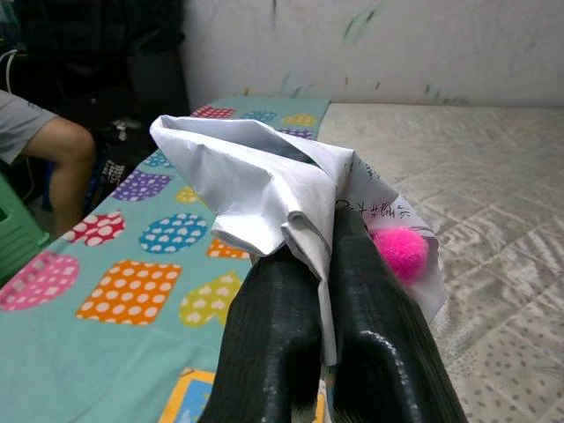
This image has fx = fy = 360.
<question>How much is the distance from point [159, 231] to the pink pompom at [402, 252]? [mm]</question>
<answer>Looks like 679 mm.</answer>
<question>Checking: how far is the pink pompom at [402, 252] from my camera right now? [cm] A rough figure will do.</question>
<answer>10 cm, roughly.</answer>
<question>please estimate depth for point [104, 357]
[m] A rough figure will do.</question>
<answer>0.48 m, roughly.</answer>
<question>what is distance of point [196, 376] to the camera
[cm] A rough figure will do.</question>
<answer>44 cm or so.</answer>
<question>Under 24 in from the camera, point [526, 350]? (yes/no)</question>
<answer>yes</answer>
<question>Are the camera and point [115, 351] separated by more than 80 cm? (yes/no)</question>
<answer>no</answer>
